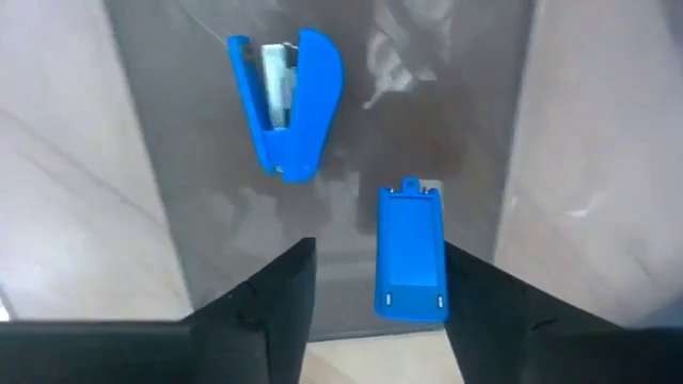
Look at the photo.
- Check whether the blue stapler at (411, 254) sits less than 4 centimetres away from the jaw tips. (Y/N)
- Y
